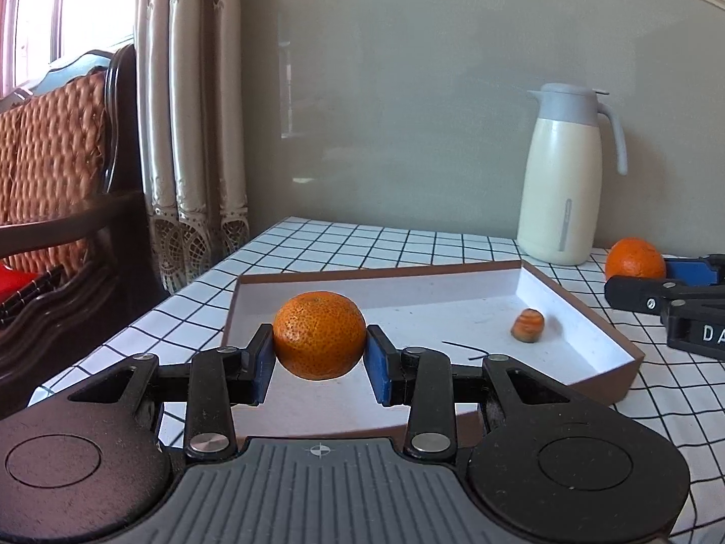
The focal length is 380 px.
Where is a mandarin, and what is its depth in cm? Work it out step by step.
Pixel: (319, 330)
Edges: (273, 337), (365, 333)
Apparent size = sqrt((365 - 273)**2 + (337 - 333)**2) = 92 px
Real size ~ 3.4 cm
Depth = focal length * real size / apparent size = 380 * 3.4 / 92 = 14.0 cm
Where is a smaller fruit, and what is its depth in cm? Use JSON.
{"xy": [630, 257], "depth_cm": 16.1}
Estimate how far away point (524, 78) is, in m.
0.55
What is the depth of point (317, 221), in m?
0.73
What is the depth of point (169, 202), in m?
0.68
